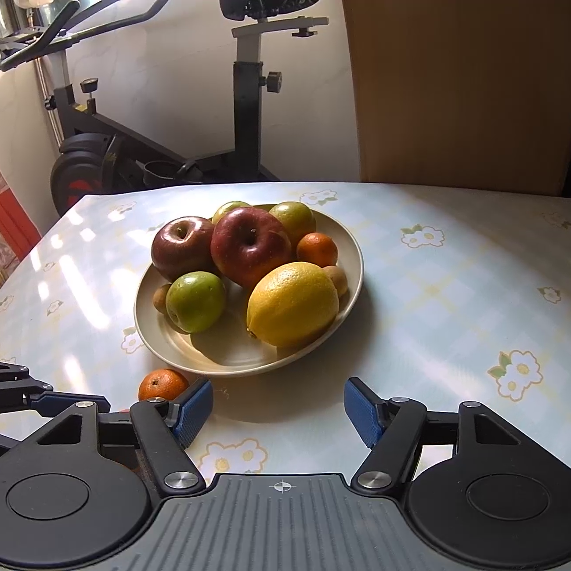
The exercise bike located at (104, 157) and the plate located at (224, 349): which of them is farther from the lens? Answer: Probably the exercise bike.
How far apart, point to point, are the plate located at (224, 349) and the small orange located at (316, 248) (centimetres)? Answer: Close to 10.9 cm.
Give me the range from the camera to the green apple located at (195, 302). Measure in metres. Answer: Its depth is about 0.238 m.
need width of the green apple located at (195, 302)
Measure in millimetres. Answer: Somewhere near 49 mm.
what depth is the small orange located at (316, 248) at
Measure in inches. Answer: It's 10.3 in away.
